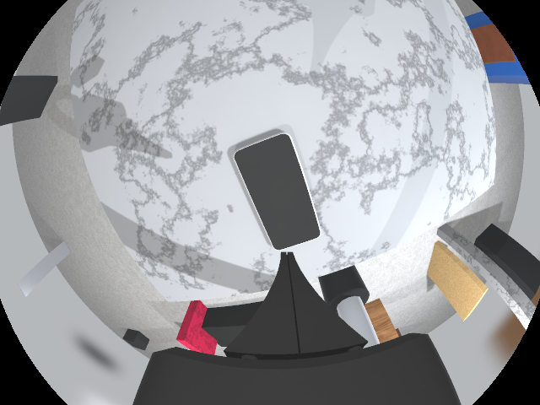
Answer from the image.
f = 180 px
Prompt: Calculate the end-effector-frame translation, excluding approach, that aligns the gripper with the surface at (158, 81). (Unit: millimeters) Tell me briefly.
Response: Roughly 161 mm left and 170 mm up.

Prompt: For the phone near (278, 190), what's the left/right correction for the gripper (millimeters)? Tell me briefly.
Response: Roughly 3 mm left for the phone near (278, 190).

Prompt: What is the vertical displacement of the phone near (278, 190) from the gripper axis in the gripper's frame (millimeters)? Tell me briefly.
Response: 17 mm up in the wrist view.

